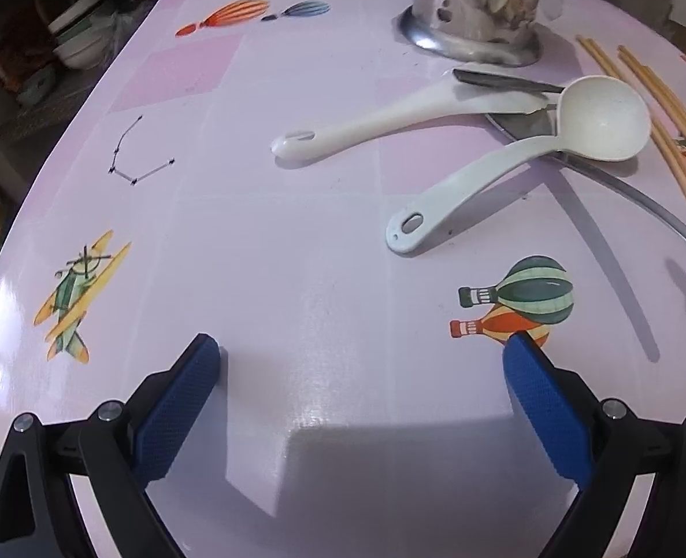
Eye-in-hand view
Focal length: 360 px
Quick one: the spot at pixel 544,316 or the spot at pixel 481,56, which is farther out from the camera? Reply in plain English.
The spot at pixel 481,56 is further.
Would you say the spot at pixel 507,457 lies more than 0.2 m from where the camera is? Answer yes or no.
no
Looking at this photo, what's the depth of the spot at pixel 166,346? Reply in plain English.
Roughly 0.122 m.
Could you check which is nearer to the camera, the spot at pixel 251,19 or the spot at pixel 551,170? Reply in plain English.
The spot at pixel 551,170 is closer to the camera.
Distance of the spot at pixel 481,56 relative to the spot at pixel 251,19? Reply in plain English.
roughly 0.206 m
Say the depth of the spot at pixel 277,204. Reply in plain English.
It's 0.149 m away.
